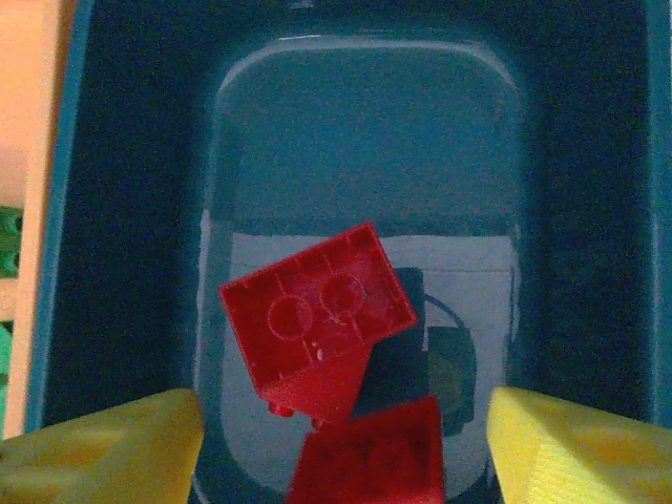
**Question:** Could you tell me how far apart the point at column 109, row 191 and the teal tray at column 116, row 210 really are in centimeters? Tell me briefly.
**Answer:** ~0.7 cm

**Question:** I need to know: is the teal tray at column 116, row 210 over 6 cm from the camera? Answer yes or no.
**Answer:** yes

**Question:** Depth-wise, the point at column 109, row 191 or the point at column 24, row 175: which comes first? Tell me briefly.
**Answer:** Should be the point at column 109, row 191.

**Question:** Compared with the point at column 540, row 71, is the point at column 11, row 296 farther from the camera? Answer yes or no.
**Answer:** yes

